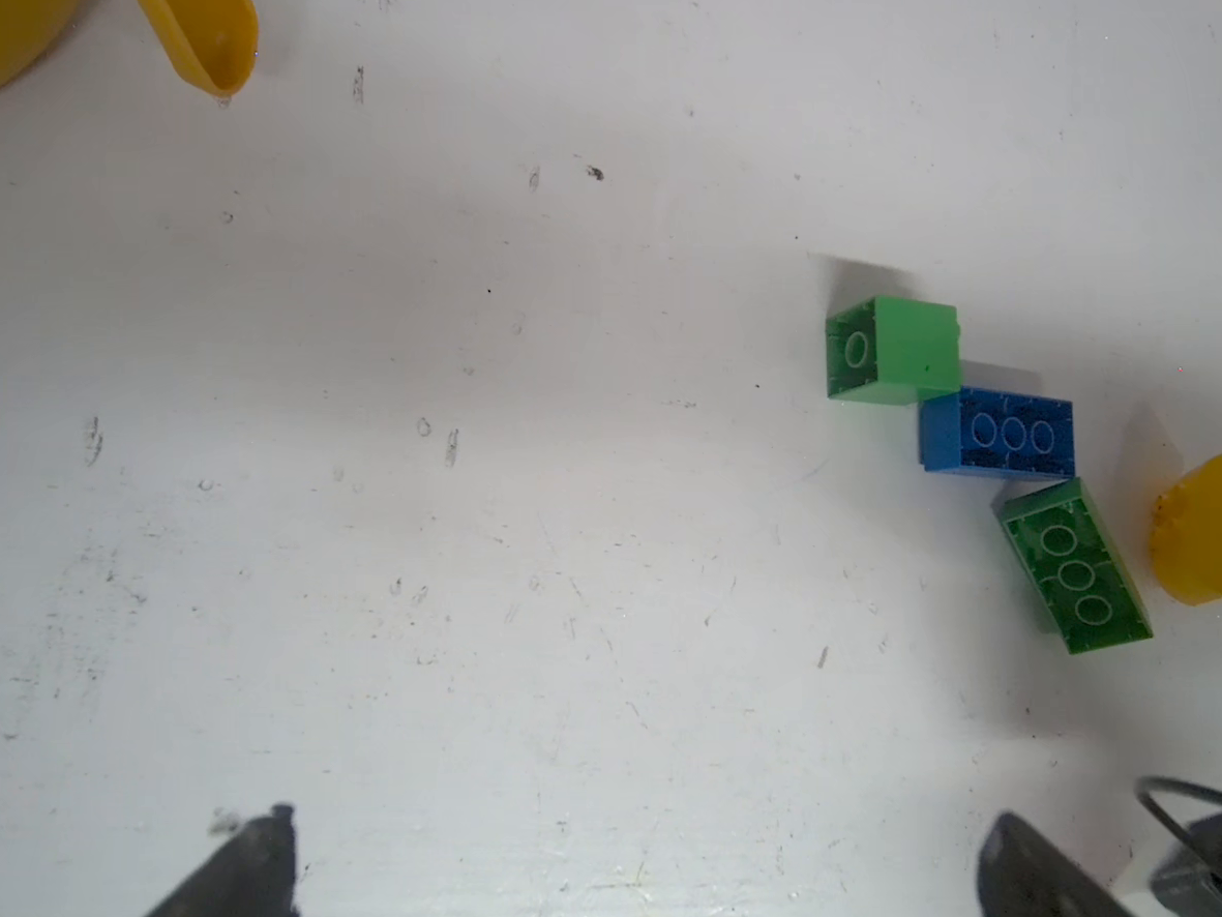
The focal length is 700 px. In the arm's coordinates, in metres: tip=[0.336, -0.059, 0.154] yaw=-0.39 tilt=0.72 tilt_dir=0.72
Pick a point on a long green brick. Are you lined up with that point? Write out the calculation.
Long green brick: pixel (1061, 541)
Spot straight below the gripper: (473, 690)
Offset right in the picture ≈ 0.240 m
Offset up in the picture ≈ 0.048 m
Picture right, in the arm's axes = (cos(yaw), sin(yaw)) = (cos(-0.39), sin(-0.39)) = (0.925, -0.380)
Picture up, in the arm's axes = (-sin(yaw), cos(yaw)) = (0.380, 0.925)
Move = offset right × picture right + offset up × picture up = 0.240 × (0.925, -0.380) + 0.048 × (0.380, 0.925) = (0.240, -0.047) m
Goal = tip + move = (0.336, -0.059) + (0.240, -0.047) = (0.576, -0.106) m
Distance to move = √(0.240² + (-0.047)²) = 0.245 m
Lined up (within 0.02 m)? 0.245 ≥ 0.02, so no
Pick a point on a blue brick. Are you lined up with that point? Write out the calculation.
Blue brick: pixel (984, 430)
Spot straight below the gripper: (473, 690)
Offset right in the picture ≈ 0.201 m
Offset up in the picture ≈ 0.089 m
Picture right, in the arm's axes = (cos(yaw), sin(yaw)) = (cos(-0.39), sin(-0.39)) = (0.925, -0.380)
Picture up, in the arm's axes = (-sin(yaw), cos(yaw)) = (0.380, 0.925)
Move = offset right × picture right + offset up × picture up = 0.201 × (0.925, -0.380) + 0.089 × (0.380, 0.925) = (0.220, 0.006) m
Goal = tip + move = (0.336, -0.059) + (0.220, 0.006) = (0.556, -0.053) m
Distance to move = √(0.220² + 0.006²) = 0.220 m
Lined up (within 0.02 m)? 0.220 ≥ 0.02, so no
